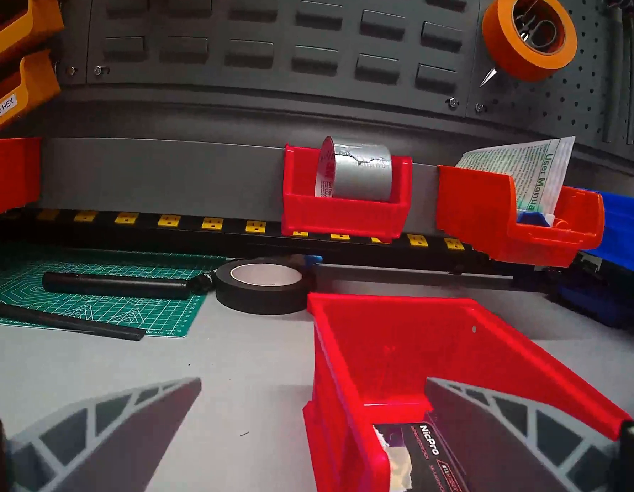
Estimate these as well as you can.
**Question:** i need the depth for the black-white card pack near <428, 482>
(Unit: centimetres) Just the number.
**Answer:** 13.7

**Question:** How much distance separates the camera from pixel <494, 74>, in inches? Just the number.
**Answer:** 16.0

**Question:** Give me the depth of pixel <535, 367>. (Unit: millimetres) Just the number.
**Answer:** 147

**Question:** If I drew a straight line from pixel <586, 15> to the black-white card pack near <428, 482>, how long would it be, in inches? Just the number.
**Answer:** 23.9

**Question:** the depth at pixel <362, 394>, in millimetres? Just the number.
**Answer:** 205

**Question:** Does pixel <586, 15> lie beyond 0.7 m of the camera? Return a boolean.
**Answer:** false

